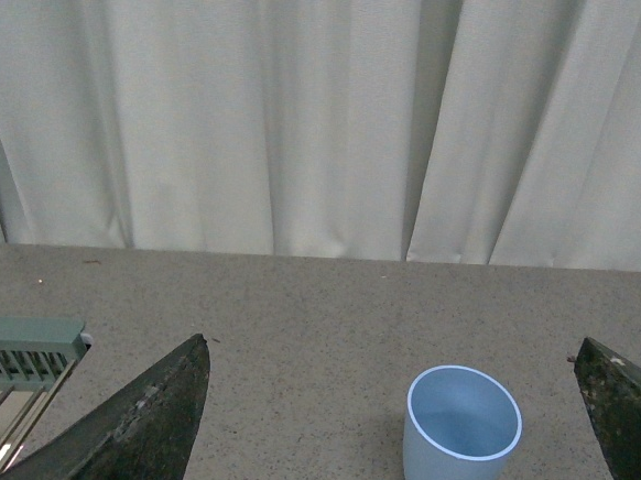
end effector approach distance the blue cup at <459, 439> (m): 0.16
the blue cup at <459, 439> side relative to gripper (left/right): right
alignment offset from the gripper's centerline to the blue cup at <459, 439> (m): 0.08 right and 0.23 down
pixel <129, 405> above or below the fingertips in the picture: below
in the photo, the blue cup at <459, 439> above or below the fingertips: below
